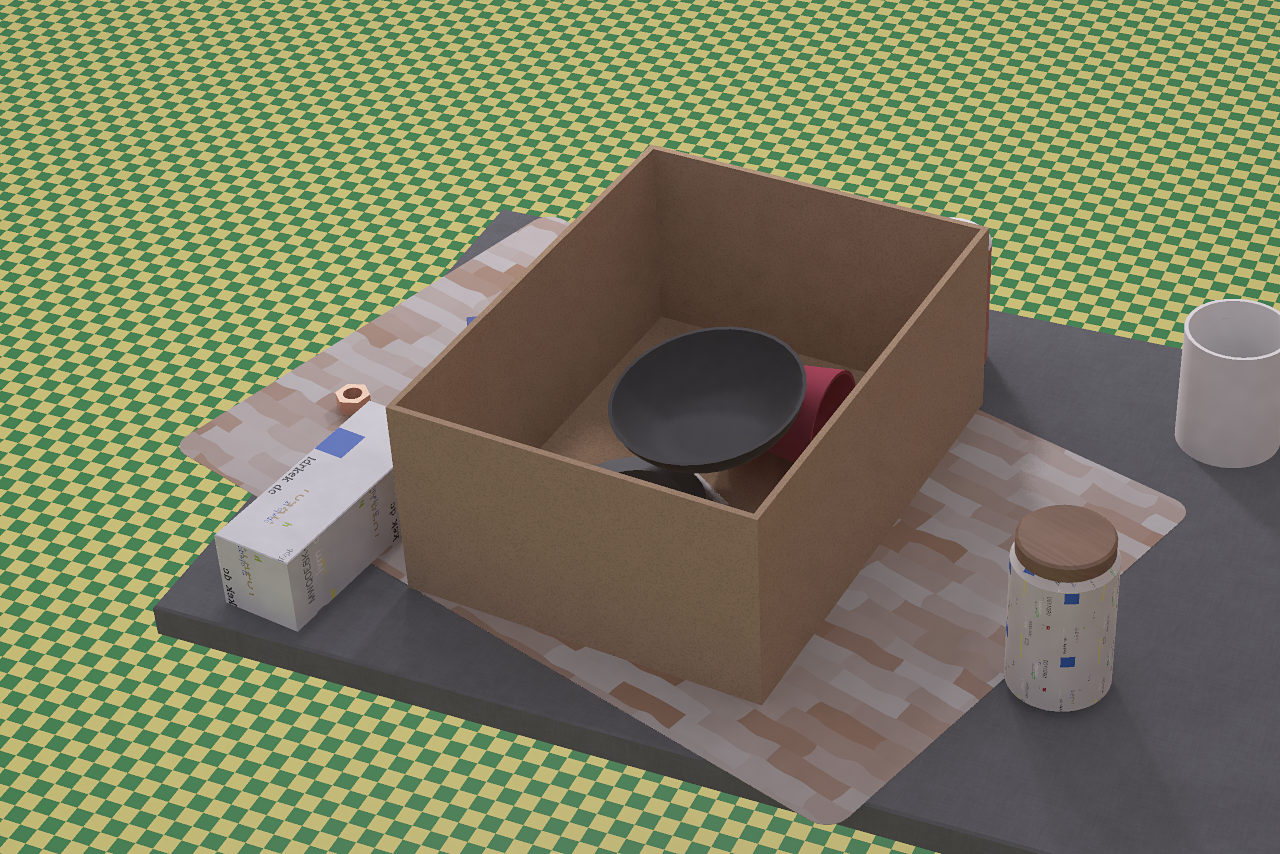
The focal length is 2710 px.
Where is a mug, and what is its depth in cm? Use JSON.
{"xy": [1230, 384], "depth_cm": 208.0}
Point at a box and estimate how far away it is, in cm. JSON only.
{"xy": [314, 525], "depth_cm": 201.5}
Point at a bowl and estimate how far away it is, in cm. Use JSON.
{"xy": [708, 399], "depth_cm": 212.2}
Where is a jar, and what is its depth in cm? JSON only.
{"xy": [1062, 608], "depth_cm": 184.9}
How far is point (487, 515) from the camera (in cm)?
196.6
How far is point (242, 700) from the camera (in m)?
2.951
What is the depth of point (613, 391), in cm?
209.7
